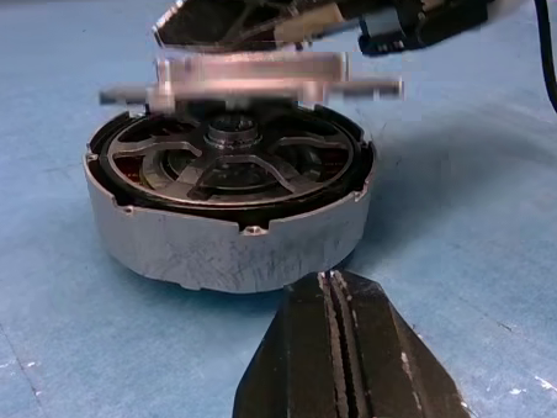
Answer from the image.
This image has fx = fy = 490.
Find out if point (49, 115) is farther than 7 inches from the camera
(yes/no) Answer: Yes.
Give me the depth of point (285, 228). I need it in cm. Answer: Approximately 13.1 centimeters.
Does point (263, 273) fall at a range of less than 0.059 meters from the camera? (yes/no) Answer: No.
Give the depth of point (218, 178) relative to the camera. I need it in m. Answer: Approximately 0.142 meters.
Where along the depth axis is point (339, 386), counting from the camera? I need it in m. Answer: Approximately 0.066 meters.
